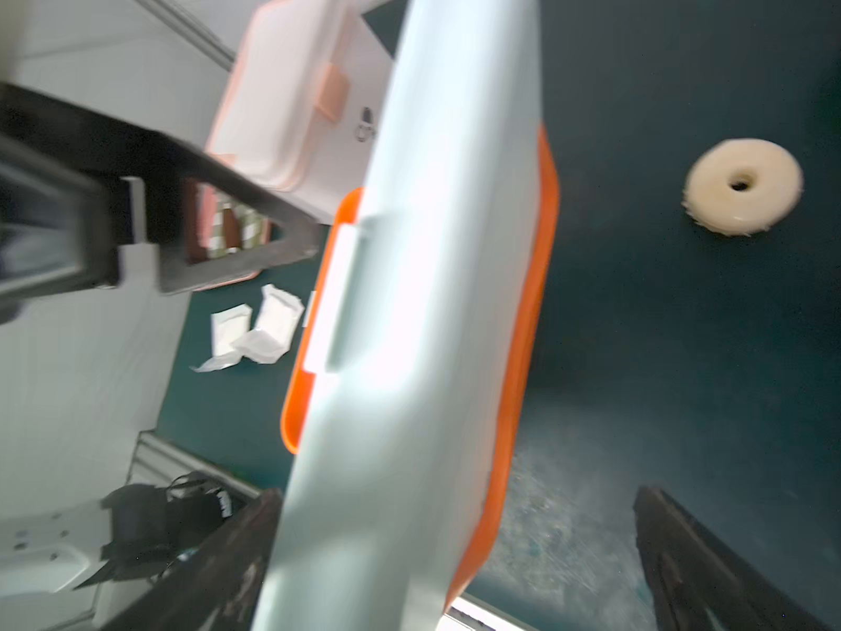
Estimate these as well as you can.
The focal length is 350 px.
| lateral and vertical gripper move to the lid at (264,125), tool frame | Left 19.9 cm, then up 8.3 cm. |
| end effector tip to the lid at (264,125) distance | 40.5 cm. |
